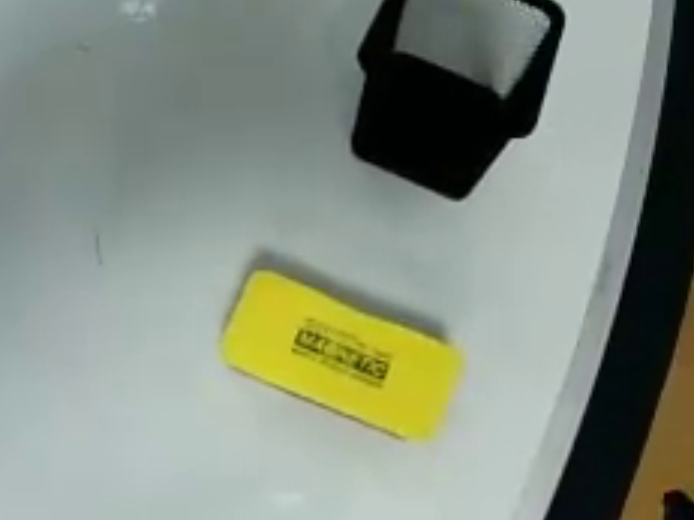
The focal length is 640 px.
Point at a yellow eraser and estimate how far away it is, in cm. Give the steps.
Pixel: (383, 374)
Endpoints: (235, 313), (449, 401)
Apparent span = √((449 - 235)² + (401 - 313)²) = 231 px
Real span ≈ 10.9 cm
Depth = focal length · real span / apparent span = 640 · 10.9 / 231 = 30.2 cm
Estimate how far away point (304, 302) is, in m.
0.297
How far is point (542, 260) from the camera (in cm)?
33.3
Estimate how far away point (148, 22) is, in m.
0.369
